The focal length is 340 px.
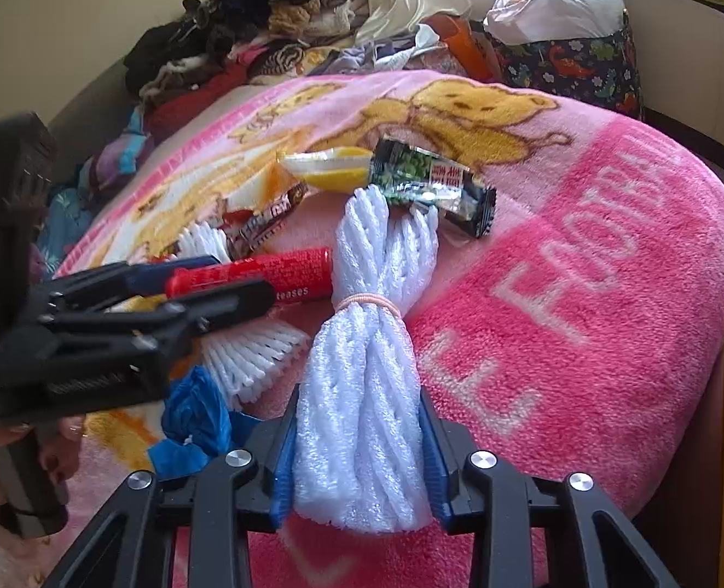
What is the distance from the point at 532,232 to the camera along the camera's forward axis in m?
0.168

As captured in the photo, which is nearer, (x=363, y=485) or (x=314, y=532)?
(x=363, y=485)

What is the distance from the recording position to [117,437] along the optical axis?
17.4cm

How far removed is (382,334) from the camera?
0.116 meters

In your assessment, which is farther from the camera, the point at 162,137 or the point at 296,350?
the point at 162,137

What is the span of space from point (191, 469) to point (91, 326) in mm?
72

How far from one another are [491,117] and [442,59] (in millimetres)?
1193

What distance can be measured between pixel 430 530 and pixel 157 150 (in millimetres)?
1425

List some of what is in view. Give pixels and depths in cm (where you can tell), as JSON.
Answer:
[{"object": "dark snack wrapper", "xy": [433, 186], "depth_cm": 18.1}, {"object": "pale rubber band", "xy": [365, 298]}]

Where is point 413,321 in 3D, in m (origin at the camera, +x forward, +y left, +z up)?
(0.154, -0.024, -0.013)

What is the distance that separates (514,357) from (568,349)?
0.99 inches

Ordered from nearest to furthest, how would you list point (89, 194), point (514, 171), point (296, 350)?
point (296, 350) < point (514, 171) < point (89, 194)

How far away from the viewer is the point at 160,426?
16.8cm

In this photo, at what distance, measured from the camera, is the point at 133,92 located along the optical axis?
116.9 centimetres

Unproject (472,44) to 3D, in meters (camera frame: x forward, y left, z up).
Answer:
(1.151, -0.498, 1.145)

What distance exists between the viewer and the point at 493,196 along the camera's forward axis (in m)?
0.176

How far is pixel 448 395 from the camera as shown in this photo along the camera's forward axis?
12.7 centimetres

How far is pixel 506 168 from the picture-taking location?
0.690ft
